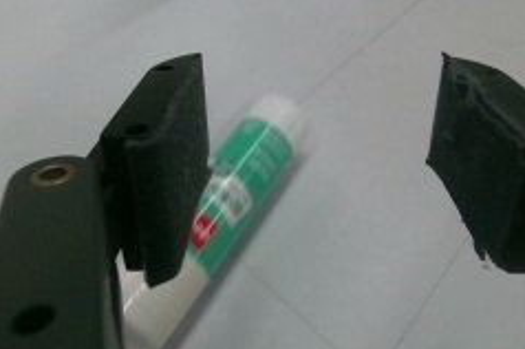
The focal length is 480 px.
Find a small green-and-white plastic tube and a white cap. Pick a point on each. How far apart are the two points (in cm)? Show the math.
Small green-and-white plastic tube: pixel (252, 162), depth: about 16.9 cm
White cap: pixel (274, 109), depth: about 18.2 cm
Gap in the image plane: about 2.1 cm
Depth gap = 18.2 - 16.9 = 1.3 cm
Straight-line distance = sqrt(gap in the image plane^2 + depth gap^2) = sqrt(2.1^2 + 1.3^2) = 2.5 cm
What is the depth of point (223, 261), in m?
0.172
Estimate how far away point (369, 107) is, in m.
0.223
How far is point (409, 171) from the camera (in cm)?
20.7
